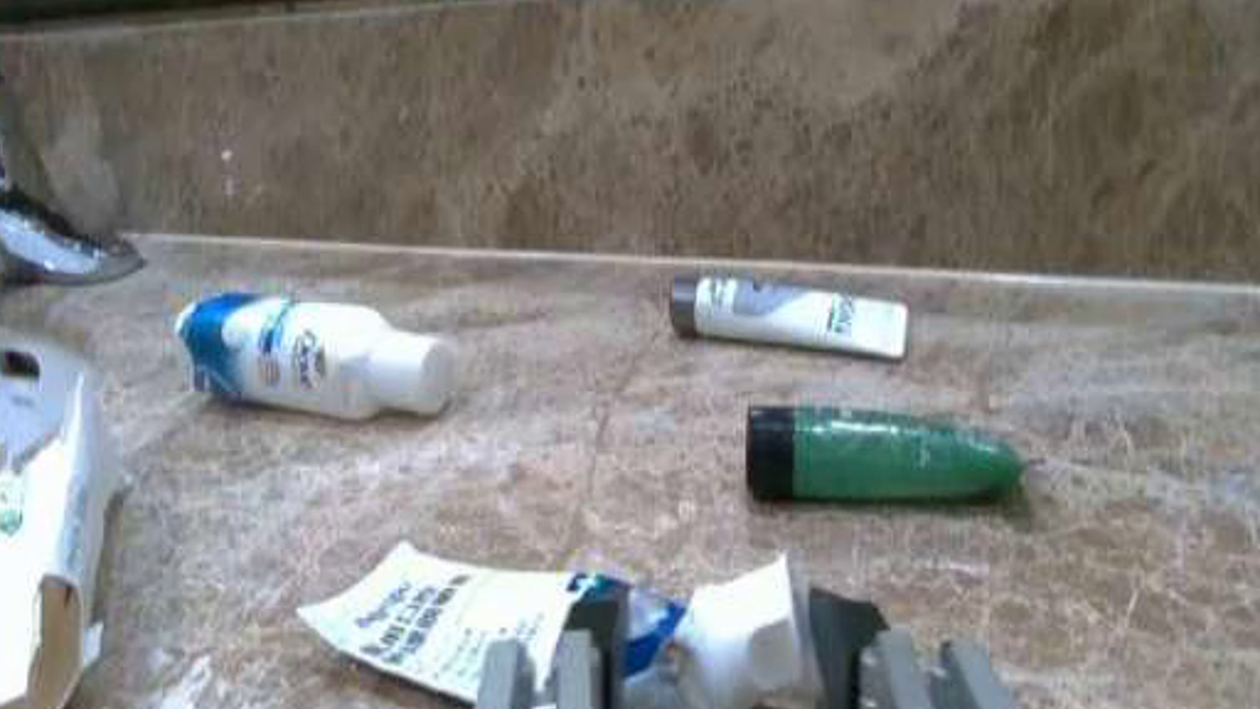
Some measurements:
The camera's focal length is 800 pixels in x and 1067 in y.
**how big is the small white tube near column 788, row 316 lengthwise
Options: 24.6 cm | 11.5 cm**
11.5 cm

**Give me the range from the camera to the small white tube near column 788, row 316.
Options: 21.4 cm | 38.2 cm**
38.2 cm

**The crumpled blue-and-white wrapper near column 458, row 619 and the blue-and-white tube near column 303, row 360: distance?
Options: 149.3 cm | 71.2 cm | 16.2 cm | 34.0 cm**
16.2 cm

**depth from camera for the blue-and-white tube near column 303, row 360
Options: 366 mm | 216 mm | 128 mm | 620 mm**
366 mm

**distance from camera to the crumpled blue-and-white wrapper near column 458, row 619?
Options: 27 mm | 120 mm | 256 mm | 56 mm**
256 mm

